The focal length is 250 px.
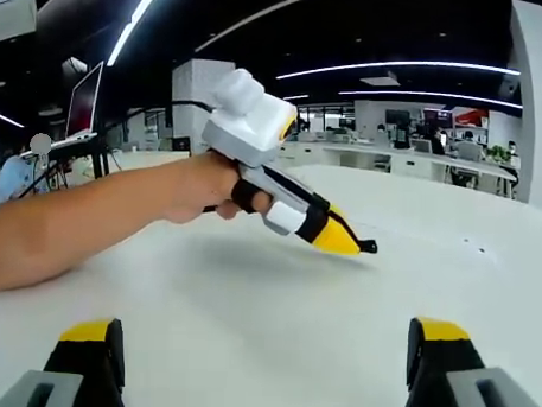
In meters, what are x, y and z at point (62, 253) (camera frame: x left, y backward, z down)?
(0.225, -0.199, 0.050)

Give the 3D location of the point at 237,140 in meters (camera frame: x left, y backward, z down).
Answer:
(0.029, -0.214, -0.055)

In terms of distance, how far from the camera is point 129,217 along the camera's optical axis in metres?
0.229

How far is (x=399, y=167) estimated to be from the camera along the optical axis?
203.9 centimetres

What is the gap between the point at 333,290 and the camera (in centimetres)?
23.7

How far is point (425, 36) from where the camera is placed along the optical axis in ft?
8.764

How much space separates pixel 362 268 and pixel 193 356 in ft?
0.657

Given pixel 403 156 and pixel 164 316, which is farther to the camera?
pixel 403 156

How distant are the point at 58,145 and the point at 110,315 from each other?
665 mm

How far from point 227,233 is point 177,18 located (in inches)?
151.65

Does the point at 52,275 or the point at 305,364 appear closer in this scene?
the point at 305,364

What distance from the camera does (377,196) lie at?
0.539m

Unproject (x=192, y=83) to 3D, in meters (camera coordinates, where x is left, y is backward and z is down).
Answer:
(1.467, -4.270, -2.311)

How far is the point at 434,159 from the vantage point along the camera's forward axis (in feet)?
6.131

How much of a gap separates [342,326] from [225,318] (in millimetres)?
99

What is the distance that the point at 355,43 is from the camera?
3.532 meters

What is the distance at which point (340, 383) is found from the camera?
0.131m

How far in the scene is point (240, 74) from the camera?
19.9 centimetres

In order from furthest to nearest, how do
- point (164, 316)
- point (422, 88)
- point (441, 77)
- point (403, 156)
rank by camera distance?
point (422, 88), point (441, 77), point (403, 156), point (164, 316)

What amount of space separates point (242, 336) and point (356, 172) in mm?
798

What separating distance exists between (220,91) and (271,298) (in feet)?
0.639

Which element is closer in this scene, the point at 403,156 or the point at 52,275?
the point at 52,275

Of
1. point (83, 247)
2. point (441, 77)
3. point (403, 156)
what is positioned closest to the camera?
point (83, 247)
